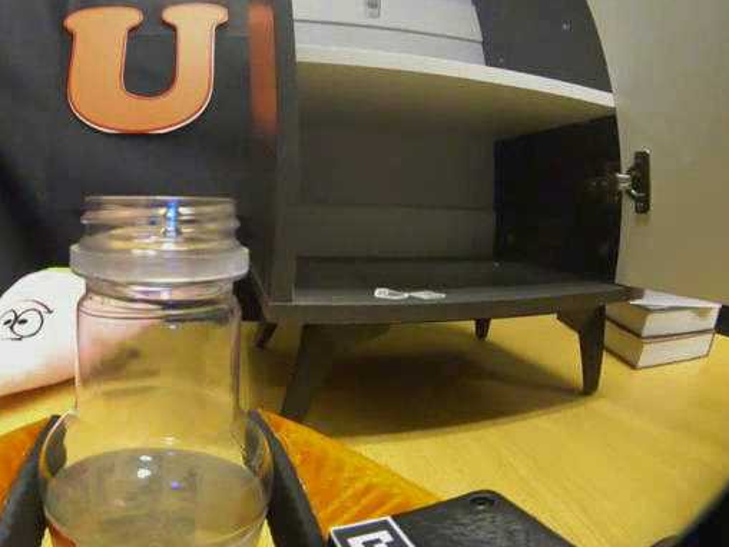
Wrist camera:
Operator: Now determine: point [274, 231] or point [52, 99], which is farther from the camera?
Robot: Point [52, 99].
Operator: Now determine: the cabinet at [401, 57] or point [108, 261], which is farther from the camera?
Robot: The cabinet at [401, 57].
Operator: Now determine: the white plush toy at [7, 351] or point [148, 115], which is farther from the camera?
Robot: Point [148, 115].
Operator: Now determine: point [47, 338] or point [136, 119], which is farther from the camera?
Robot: Point [136, 119].
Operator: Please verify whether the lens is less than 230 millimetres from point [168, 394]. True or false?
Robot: True.
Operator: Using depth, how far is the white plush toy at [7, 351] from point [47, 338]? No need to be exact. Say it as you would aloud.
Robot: Forty millimetres.
